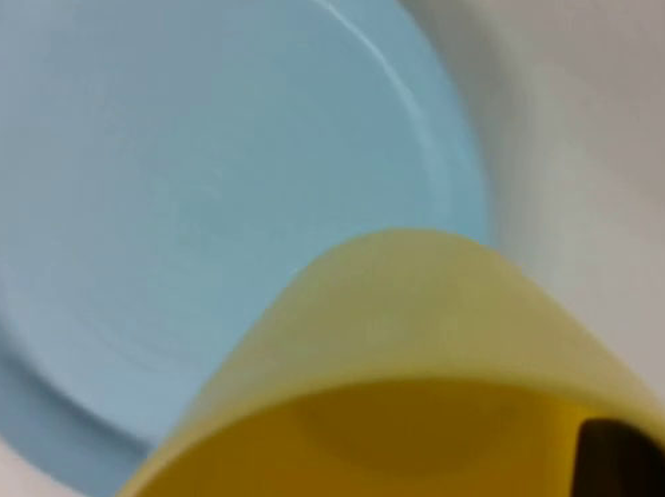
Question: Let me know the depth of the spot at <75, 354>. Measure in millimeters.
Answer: About 281mm.

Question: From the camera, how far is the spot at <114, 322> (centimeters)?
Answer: About 27.9cm.

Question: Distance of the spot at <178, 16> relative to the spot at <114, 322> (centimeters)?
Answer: About 10.5cm.

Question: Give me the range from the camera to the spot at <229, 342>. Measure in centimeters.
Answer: About 27.8cm.

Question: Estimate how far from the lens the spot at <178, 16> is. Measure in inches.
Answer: About 10.3in.

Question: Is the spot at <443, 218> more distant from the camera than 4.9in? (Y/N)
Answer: Y.

